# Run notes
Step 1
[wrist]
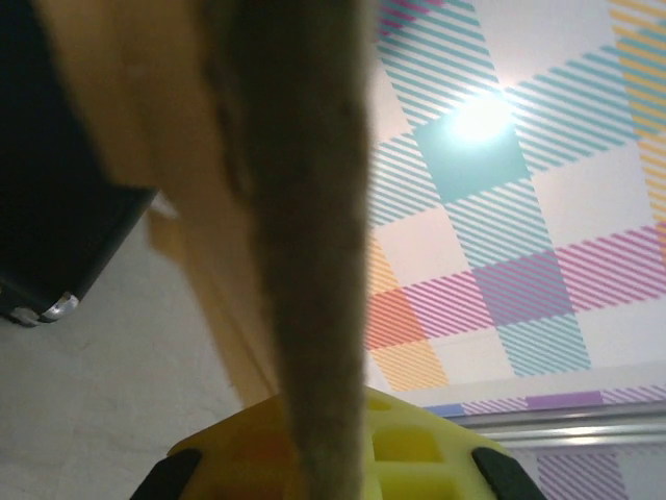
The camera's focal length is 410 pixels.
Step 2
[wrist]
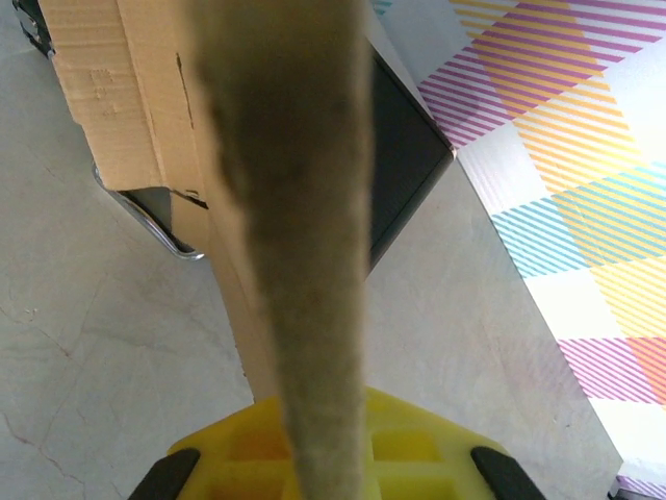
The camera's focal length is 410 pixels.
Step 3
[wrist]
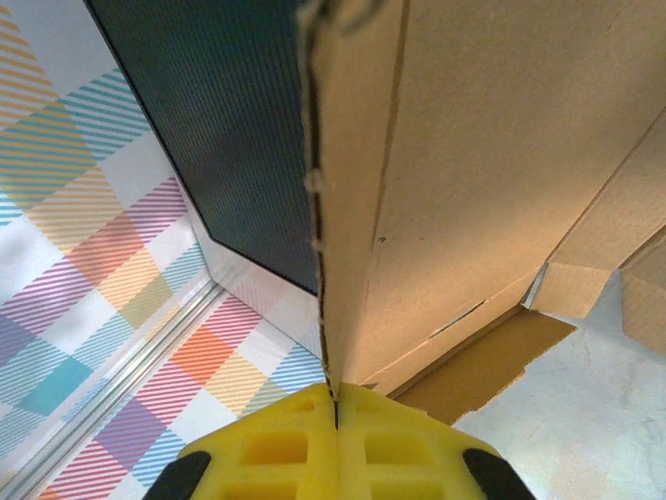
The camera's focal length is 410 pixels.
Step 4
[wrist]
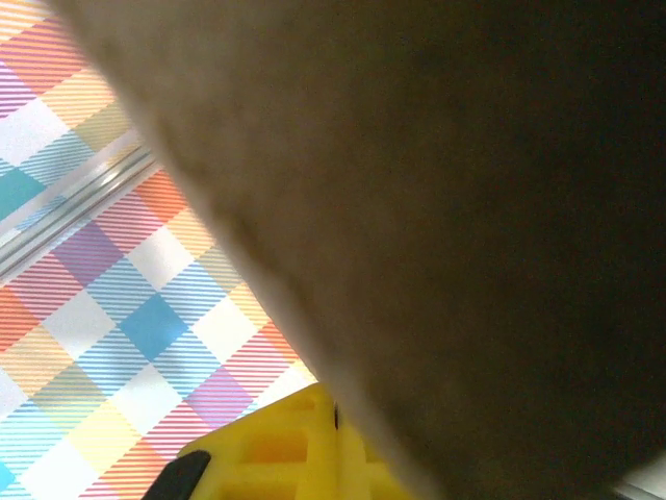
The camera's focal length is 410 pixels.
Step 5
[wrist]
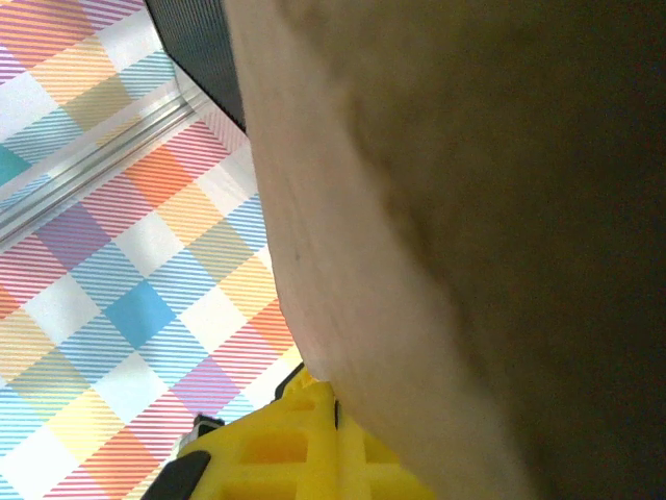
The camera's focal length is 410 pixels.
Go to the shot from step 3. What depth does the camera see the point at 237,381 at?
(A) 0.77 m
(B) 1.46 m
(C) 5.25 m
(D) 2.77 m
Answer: A
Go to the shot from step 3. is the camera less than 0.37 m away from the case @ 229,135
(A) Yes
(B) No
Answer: A
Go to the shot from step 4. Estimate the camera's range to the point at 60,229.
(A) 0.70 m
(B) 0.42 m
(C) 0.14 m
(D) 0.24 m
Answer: A
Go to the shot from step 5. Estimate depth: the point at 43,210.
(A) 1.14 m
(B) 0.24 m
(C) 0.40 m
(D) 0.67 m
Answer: D
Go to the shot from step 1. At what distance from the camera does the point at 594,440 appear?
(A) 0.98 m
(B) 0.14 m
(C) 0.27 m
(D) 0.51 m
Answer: D
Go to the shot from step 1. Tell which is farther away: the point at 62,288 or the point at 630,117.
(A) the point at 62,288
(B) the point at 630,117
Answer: B
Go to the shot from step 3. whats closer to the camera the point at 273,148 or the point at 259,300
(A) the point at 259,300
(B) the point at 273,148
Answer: B
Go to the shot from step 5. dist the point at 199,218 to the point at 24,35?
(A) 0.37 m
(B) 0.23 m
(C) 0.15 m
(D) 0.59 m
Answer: A
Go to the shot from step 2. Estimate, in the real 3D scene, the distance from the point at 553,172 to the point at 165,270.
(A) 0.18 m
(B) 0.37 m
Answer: B
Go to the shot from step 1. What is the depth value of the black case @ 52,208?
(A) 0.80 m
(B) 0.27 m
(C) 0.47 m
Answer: B
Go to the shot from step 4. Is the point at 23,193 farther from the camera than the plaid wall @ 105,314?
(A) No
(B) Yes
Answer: A
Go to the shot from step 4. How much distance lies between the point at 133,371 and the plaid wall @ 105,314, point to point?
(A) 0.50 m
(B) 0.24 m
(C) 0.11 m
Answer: C
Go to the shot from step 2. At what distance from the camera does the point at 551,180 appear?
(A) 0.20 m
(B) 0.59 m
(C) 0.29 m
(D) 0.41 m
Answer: D
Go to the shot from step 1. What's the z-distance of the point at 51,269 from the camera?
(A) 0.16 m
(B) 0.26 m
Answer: B
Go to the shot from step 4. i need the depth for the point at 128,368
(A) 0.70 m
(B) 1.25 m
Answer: A
